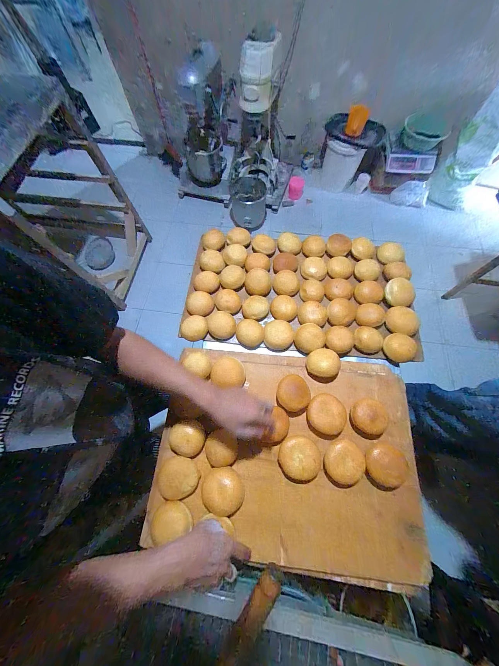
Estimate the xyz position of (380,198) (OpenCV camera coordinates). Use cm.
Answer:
(114.2, -117.3, 194.0)

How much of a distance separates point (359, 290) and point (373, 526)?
60.8cm

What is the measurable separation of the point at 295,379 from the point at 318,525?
0.324m

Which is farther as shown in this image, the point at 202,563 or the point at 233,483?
the point at 233,483

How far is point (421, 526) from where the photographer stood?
489 millimetres

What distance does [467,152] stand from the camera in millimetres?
1636

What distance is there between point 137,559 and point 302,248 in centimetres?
83.0

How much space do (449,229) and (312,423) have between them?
233.9cm

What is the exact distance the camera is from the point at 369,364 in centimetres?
63.2

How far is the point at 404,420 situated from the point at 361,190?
2089 millimetres

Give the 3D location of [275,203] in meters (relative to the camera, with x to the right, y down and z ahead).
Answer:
(0.217, -1.096, 1.878)

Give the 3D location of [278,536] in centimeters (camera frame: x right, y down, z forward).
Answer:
(6.4, 44.3, 48.6)

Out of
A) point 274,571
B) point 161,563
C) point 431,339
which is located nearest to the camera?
point 161,563

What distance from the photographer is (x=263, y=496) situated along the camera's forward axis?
1.681ft

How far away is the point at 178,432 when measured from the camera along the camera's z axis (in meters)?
0.528

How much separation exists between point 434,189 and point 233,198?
168.9cm

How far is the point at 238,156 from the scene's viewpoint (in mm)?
1743

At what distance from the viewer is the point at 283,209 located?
1968 mm

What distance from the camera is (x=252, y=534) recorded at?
483 mm

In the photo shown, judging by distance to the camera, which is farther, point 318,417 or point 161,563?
point 318,417

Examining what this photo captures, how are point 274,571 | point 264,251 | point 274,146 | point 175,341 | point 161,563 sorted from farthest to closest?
point 274,146 → point 264,251 → point 175,341 → point 274,571 → point 161,563

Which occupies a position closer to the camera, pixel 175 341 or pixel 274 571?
pixel 274 571

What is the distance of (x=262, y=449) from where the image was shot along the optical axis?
1.788 ft
